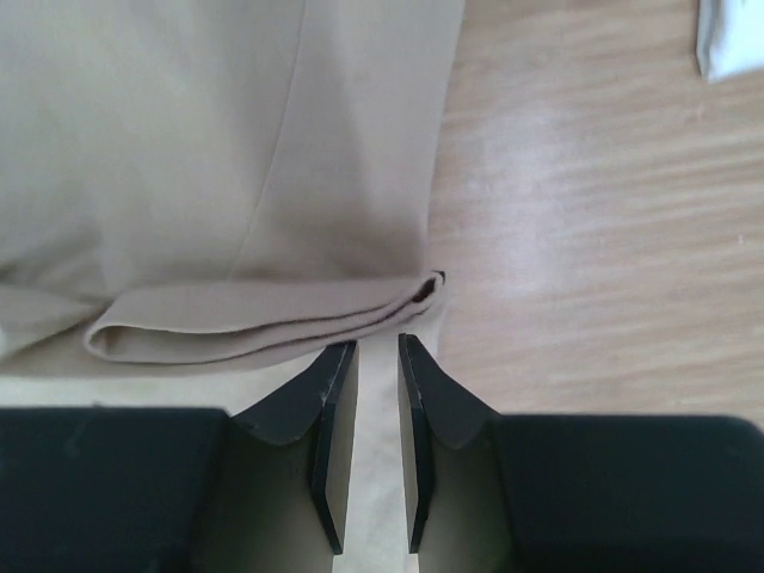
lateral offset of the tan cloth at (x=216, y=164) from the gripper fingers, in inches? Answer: left: 2.1
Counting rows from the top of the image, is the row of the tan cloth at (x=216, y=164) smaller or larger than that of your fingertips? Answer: smaller
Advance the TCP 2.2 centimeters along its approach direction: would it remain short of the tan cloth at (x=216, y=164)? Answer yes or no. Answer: yes
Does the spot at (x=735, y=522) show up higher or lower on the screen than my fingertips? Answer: lower
